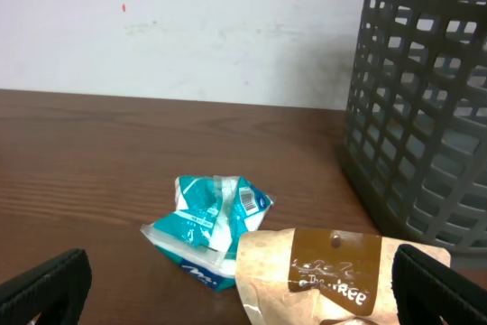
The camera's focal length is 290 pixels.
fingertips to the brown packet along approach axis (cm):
9.5
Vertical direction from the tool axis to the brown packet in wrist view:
down
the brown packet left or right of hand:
right
